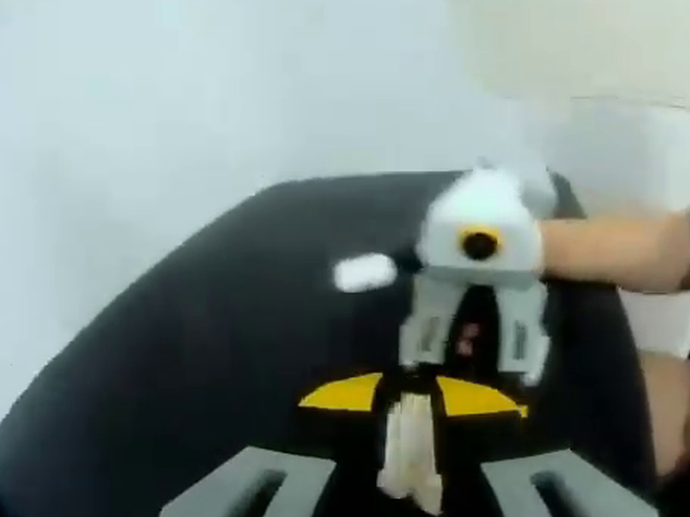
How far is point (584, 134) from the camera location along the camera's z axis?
457 millimetres

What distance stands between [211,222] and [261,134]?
10.40 inches

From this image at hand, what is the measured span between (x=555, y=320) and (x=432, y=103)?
1.621ft

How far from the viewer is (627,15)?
0.276 m

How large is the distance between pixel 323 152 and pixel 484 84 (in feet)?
1.276

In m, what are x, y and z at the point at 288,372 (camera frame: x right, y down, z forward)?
(-0.050, 0.095, 0.258)

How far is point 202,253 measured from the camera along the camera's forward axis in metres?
0.524

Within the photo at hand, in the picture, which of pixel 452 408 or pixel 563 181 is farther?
pixel 563 181

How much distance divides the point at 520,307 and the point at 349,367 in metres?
0.138

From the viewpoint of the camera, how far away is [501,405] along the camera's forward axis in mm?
78

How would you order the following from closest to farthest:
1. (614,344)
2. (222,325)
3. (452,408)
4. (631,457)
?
(452,408)
(631,457)
(614,344)
(222,325)

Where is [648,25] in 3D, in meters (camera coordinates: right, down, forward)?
(0.533, -0.429, 0.259)

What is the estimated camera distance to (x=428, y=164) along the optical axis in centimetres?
63.7

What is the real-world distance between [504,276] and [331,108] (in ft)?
1.958

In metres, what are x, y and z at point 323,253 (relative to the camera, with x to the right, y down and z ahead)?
(-0.028, -0.006, 0.424)

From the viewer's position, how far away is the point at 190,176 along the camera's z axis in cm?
60.6

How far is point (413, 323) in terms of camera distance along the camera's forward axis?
8.24 inches

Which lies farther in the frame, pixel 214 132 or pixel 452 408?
pixel 214 132

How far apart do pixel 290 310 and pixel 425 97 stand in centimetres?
48.1

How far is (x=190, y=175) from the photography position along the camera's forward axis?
1.988 ft

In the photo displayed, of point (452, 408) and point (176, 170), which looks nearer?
point (452, 408)

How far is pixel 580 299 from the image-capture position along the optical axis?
0.232 m

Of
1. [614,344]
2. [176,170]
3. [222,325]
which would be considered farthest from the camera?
[176,170]
